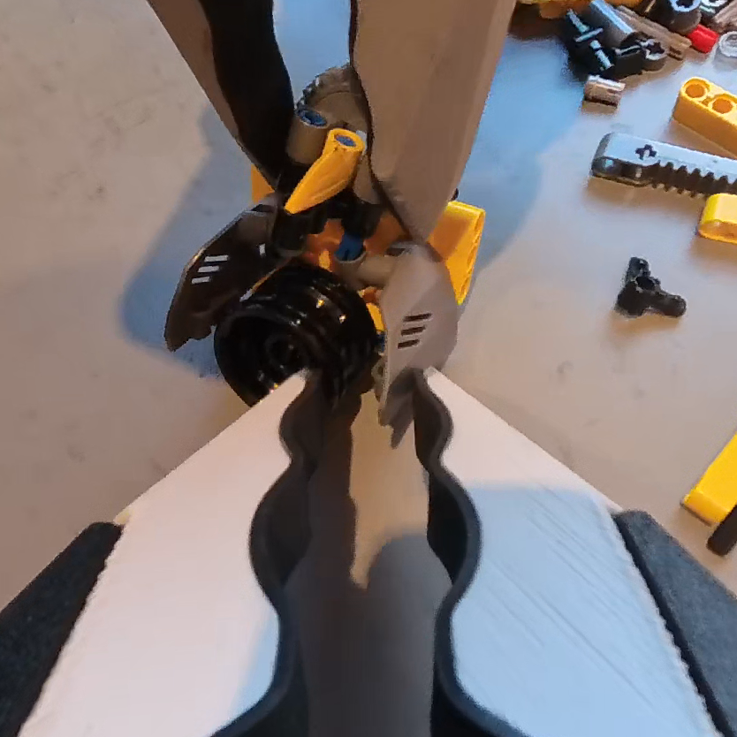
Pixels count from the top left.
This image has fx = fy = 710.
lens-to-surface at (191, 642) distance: 74 mm.
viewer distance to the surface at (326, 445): 171 mm.
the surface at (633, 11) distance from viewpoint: 208 mm.
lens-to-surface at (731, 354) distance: 166 mm.
